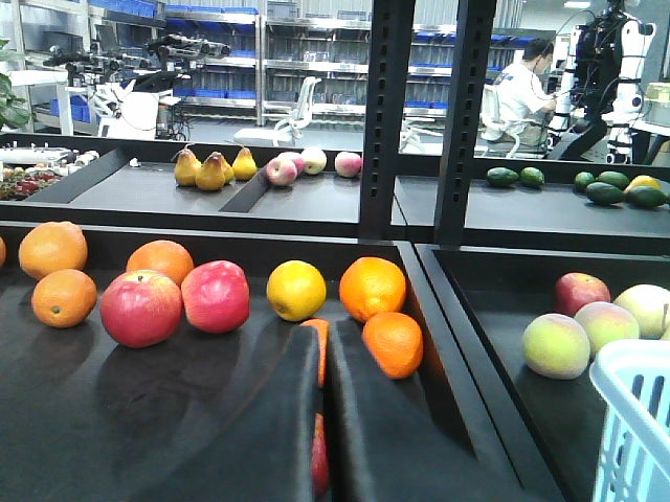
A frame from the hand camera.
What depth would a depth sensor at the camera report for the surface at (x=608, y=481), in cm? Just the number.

37.9

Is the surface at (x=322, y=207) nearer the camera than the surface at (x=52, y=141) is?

Yep.

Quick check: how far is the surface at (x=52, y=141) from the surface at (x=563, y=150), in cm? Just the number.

219.5

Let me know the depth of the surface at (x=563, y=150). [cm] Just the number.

252.8

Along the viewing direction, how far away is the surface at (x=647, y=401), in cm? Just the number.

40.9

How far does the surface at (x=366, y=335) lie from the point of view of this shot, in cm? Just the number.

59.2

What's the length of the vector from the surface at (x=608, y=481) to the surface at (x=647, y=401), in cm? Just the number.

7.4

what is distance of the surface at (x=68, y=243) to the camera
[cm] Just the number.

77.1

